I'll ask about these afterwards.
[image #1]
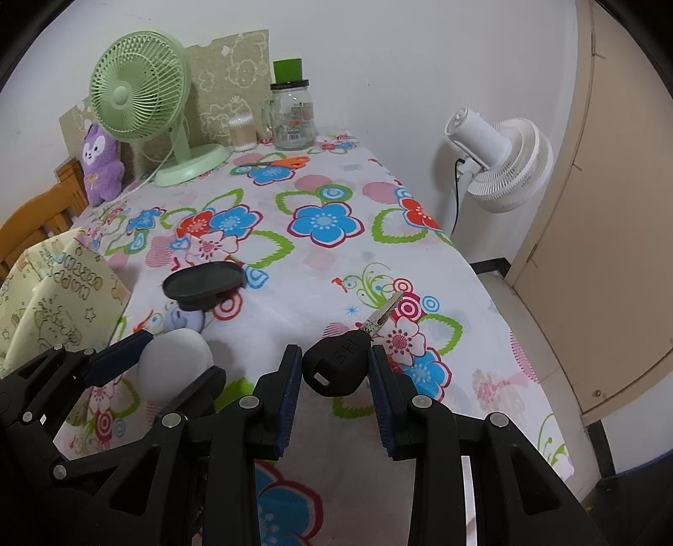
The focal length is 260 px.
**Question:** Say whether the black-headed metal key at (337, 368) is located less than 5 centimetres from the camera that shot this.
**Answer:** No.

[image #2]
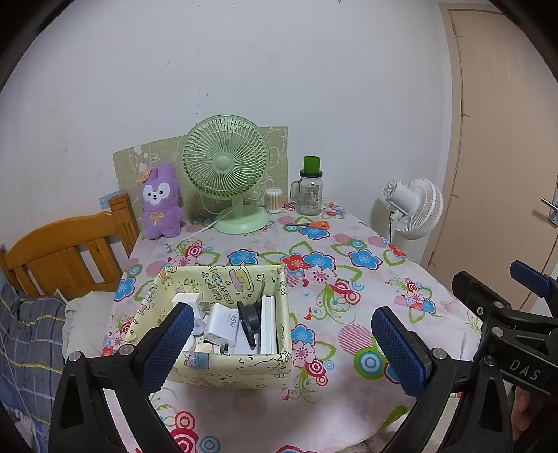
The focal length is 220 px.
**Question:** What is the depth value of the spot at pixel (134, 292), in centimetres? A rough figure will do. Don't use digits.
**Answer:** Thirty-eight centimetres.

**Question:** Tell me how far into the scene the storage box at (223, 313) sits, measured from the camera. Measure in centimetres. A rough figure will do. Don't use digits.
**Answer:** Thirty centimetres.

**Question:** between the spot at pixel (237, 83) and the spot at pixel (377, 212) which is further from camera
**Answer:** The spot at pixel (377, 212).

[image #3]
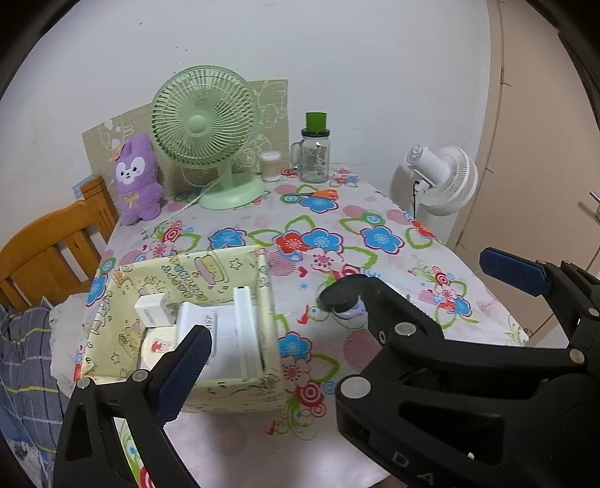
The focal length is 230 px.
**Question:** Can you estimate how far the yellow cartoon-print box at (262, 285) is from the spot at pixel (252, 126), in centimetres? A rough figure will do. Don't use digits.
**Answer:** Thirty-three centimetres.

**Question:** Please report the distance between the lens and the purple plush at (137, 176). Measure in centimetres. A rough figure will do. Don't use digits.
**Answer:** Forty-two centimetres.

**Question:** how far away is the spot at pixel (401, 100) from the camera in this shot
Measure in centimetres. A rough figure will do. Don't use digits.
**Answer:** Sixty-two centimetres.

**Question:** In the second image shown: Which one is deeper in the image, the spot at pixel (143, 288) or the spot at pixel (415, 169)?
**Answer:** The spot at pixel (415, 169).

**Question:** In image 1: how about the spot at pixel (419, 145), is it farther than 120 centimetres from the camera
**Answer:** No.

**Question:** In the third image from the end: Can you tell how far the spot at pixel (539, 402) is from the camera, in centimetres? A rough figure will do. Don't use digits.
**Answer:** Fourteen centimetres.

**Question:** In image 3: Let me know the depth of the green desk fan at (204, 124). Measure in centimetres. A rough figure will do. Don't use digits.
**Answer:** Thirty-two centimetres.

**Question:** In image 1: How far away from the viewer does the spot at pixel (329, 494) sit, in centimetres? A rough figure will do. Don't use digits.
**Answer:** Eleven centimetres.

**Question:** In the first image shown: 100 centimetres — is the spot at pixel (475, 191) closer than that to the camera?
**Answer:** Yes.

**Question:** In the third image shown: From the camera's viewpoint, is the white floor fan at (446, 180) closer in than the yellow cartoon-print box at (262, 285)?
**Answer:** No.

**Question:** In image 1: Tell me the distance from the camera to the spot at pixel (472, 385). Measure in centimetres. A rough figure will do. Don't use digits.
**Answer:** Fifteen centimetres.

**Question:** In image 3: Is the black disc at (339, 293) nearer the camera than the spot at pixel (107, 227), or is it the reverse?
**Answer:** The black disc at (339, 293).

